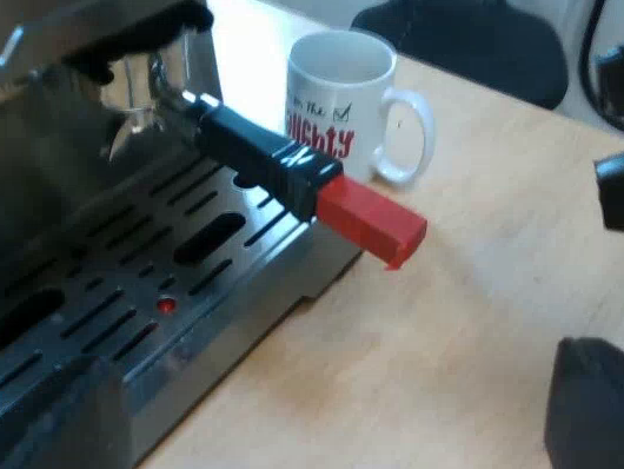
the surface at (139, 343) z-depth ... 37 centimetres
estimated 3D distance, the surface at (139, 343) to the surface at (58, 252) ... 9 centimetres
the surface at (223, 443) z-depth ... 39 centimetres
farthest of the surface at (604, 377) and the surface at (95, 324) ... the surface at (95, 324)
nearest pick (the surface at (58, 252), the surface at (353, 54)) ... the surface at (58, 252)
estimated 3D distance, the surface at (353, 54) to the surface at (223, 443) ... 31 centimetres
